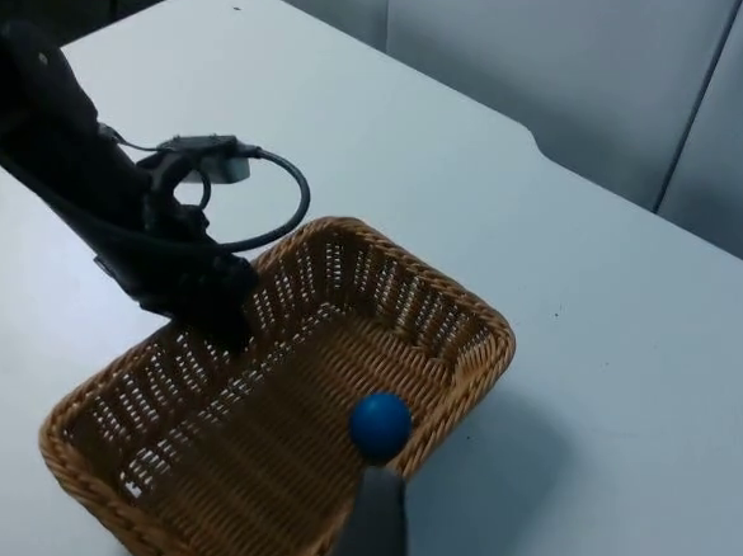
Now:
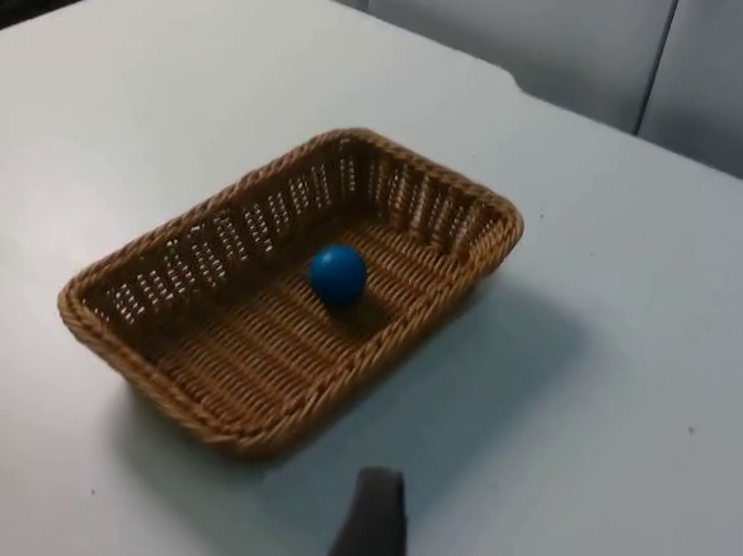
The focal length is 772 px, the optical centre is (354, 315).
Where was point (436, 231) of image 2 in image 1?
[423, 332]
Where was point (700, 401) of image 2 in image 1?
[683, 533]
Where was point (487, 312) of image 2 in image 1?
[474, 423]
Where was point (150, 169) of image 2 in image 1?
hidden
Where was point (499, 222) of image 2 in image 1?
[490, 335]
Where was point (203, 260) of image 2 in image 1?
[187, 370]
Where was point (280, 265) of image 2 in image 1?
[266, 367]
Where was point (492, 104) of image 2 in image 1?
[487, 164]
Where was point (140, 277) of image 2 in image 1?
[123, 397]
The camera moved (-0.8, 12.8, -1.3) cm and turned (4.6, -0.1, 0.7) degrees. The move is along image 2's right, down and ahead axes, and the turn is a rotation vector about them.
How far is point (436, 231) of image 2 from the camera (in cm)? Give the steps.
Match in image 1: (423, 332)
Lens distortion: small
Corrected for the turn = (423, 332) rotated by (-4.6, 0.1, -0.7) degrees = (425, 393)
Disparity in y = 393 - 231 = 162 px
Pixels from centre = 393 - 315 = 78 px
Depth = (focal length * move down - pixels from centre * move ahead) / disparity = (772 * 12.8 - 78 * (-1.3)) / 162 = (9881.6 - (-101.4)) / 162 = 9983 / 162 = 61.6 cm
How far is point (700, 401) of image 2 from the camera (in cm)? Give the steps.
Match in image 1: (683, 533)
Lens distortion: small
Corrected for the turn = (683, 533) rotated by (-4.6, 0.1, -0.7) degrees = (696, 598)
Disparity in y = 598 - 401 = 197 px
Pixels from centre = 598 - 315 = 283 px
Depth = (focal length * move down - pixels from centre * move ahead) / disparity = (772 * 12.8 - 283 * (-1.3)) / 197 = (9881.6 - (-367.9)) / 197 = 10249.5 / 197 = 52.0 cm
